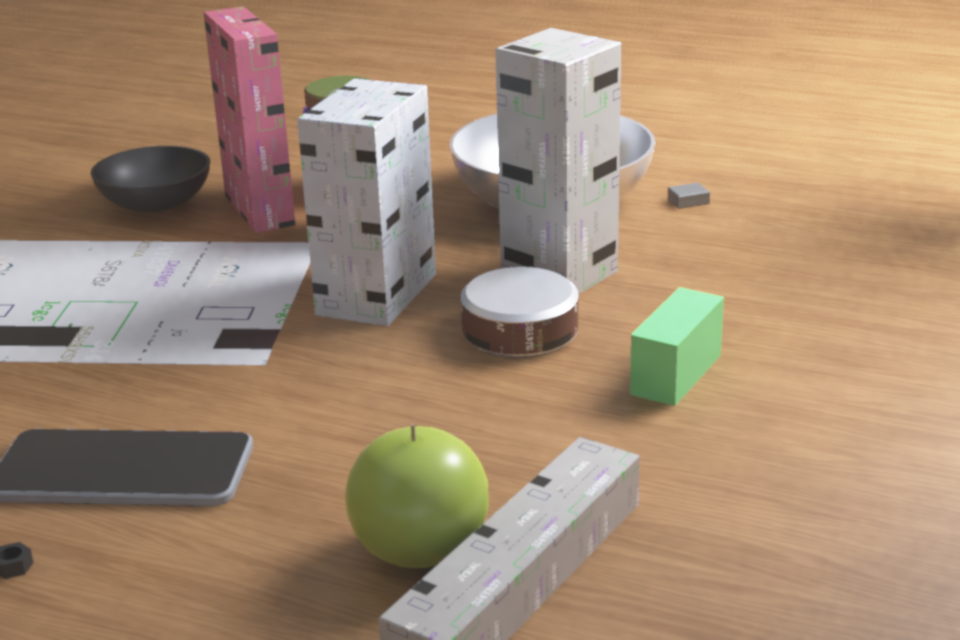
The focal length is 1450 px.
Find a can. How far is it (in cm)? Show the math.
Location: (519, 312)
Edge pixels: (461, 312), (577, 312)
Size in the image = 577 - 461 = 116 px
Physical size ≈ 8.3 cm
Depth = focal length × physical size / size in the image = 1450 × 8.3 / 116 = 103.8 cm
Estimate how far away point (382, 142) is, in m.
1.02
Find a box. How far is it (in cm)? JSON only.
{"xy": [250, 117], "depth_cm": 119.2}
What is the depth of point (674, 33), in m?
1.73
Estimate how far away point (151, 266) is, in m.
1.18
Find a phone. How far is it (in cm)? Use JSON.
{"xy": [124, 467], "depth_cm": 90.2}
